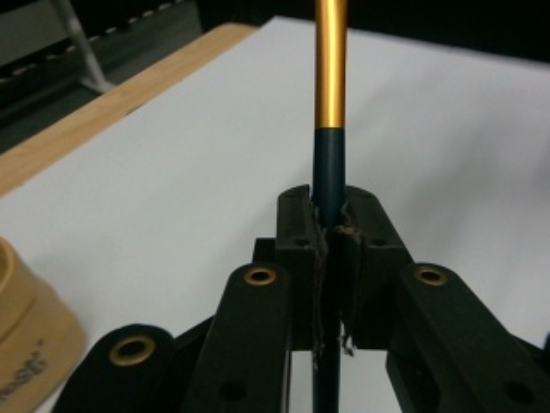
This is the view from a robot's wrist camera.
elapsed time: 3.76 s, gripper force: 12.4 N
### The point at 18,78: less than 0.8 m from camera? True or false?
false

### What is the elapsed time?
The elapsed time is 3.76 s.

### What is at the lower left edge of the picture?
It is part of a tan, rounded object with dark writing on it.

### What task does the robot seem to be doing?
Gripping a thin stick-like object

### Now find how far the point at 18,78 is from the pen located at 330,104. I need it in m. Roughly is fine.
about 2.18 m

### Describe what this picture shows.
A black gripper holds a slim gold and dark blue rod upright in its jaws above a white surface, with part of a tan rounded object at the left and a wooden edge behind.

